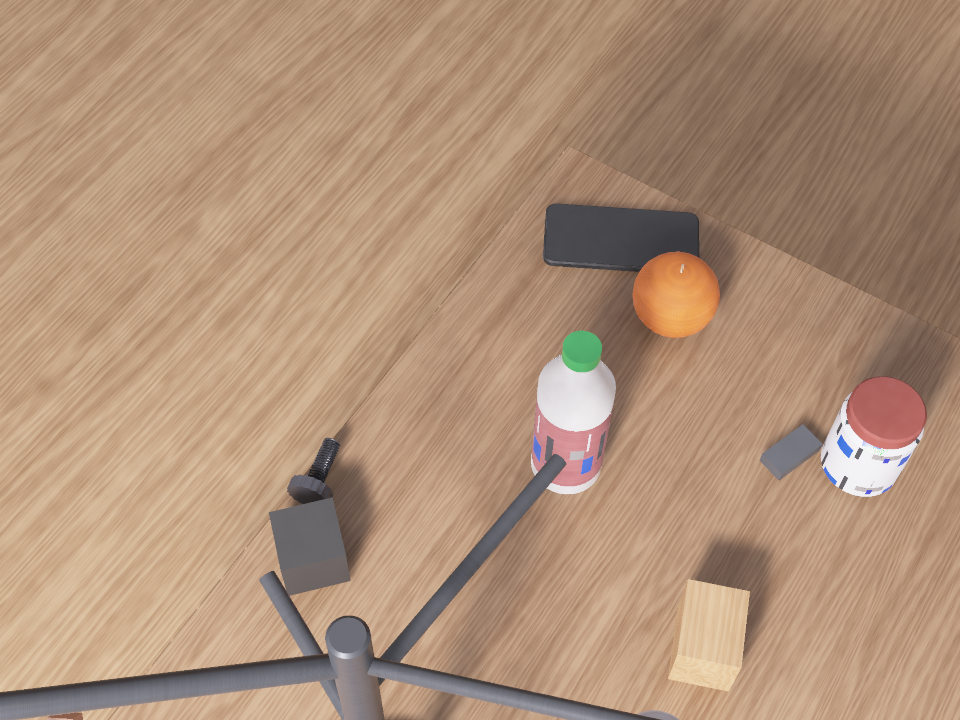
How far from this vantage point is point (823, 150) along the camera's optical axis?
2.202 meters

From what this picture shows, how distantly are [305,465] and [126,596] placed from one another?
29.6cm

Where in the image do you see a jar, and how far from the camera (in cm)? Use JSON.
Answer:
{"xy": [873, 436], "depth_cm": 110.1}

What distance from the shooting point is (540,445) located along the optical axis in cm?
113.5

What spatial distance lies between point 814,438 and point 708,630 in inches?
9.14

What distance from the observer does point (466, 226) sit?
6.933 feet

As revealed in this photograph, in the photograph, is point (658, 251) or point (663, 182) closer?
point (658, 251)

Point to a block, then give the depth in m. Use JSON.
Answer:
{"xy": [309, 546], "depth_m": 1.095}

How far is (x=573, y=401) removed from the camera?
41.71 inches

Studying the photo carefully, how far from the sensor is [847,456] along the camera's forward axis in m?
1.140

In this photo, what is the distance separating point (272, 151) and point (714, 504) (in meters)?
1.236

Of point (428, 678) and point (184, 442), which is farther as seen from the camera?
point (184, 442)

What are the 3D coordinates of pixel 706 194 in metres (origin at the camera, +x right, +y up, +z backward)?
(0.359, 0.263, -2.152)

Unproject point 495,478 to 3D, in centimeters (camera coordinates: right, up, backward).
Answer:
(1.4, -10.4, -118.9)

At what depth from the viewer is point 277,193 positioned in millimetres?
2144

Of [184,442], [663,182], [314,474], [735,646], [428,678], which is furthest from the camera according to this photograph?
[663,182]

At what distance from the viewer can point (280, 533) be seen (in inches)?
43.34

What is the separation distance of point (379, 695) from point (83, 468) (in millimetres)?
1243

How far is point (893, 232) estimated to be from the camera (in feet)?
6.941
